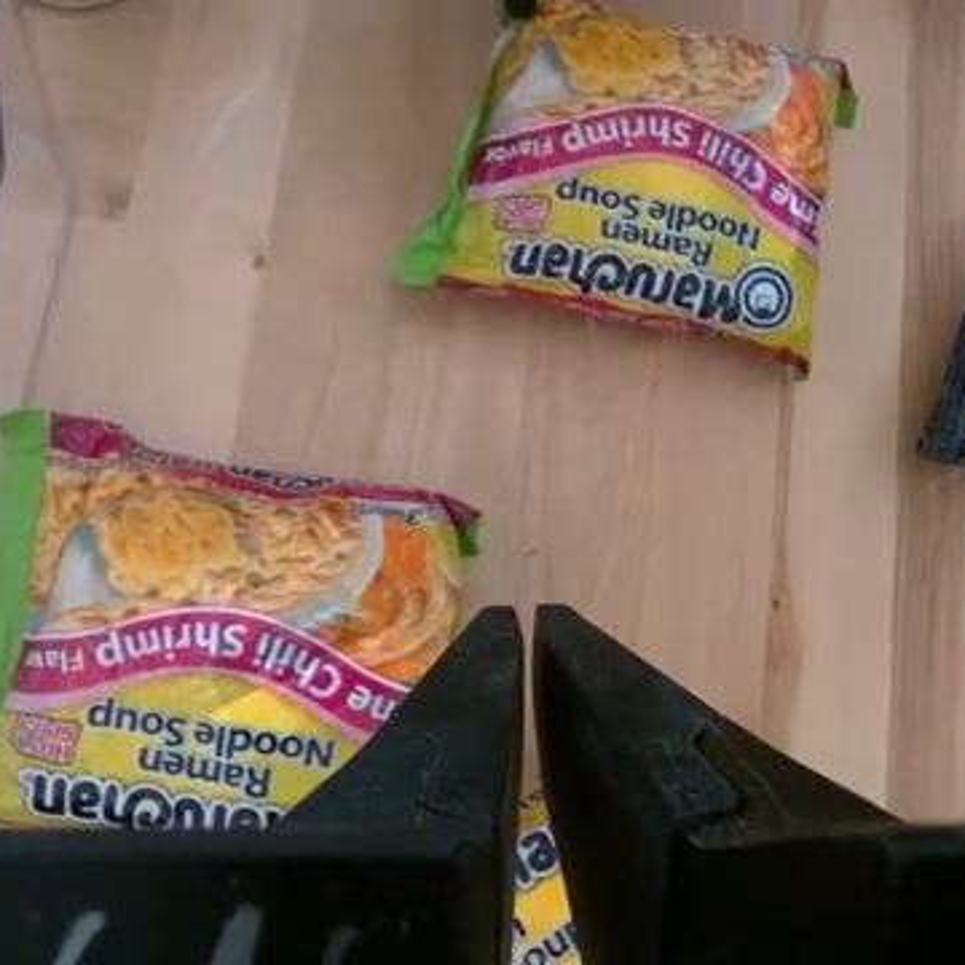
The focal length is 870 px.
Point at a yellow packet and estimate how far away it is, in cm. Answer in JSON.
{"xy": [628, 213], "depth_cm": 27.3}
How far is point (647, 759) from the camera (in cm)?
6.4
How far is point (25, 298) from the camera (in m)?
0.27
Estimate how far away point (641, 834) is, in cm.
6.2
